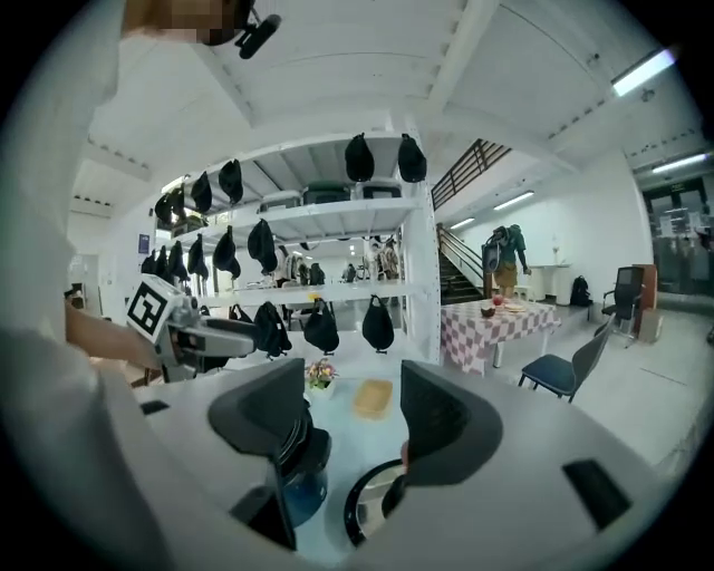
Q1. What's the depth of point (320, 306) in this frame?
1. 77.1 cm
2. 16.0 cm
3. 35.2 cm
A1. 1.

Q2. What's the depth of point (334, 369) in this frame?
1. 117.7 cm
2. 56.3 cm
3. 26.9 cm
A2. 2.

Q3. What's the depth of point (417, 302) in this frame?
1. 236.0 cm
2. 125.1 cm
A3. 2.

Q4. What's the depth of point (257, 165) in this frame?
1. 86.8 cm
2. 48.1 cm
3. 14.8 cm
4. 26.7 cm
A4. 1.

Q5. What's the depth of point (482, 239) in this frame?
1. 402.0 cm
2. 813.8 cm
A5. 1.

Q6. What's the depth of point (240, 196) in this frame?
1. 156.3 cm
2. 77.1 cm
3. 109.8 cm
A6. 2.

